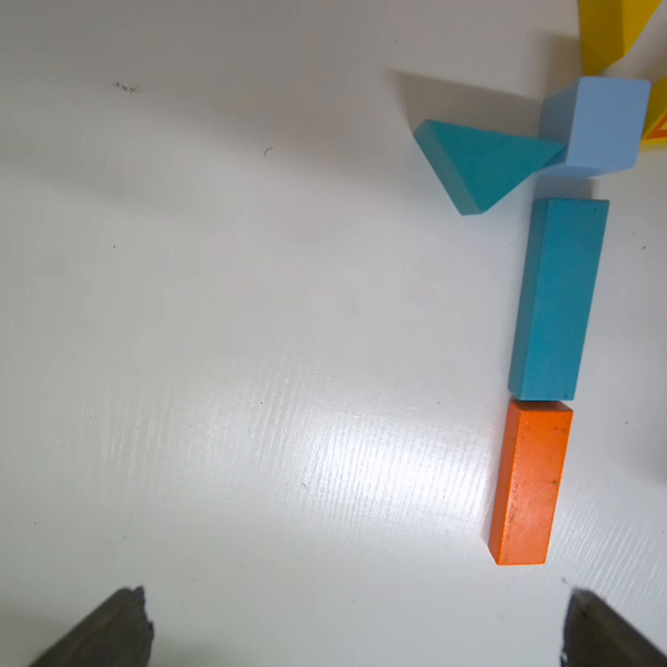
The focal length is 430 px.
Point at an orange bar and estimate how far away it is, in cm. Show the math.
Pixel: (532, 448)
Opposite edges: (517, 564), (542, 402)
Apparent size = √((542 − 517)² + (564 − 402)²) = 164 px
Actual size ≈ 9.0 cm
Depth = focal length × actual size ÷ apparent size = 430 × 9.0 ÷ 164 = 23.6 cm
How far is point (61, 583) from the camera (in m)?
0.24
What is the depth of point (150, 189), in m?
0.19
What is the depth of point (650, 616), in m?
0.28
